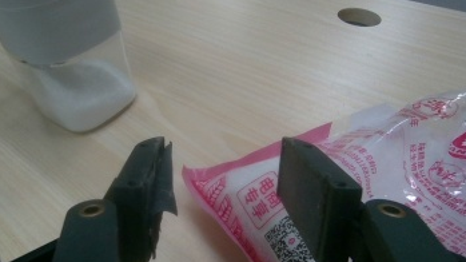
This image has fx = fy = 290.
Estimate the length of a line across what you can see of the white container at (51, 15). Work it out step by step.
Real size ≈ 7.3 cm
Opposite edges: (16, 61), (113, 6)
Apparent size = √((113 − 16)² + (61 − 6)²) = 112 px
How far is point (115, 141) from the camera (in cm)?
23.0
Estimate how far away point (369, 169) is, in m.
0.14
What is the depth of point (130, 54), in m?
0.31
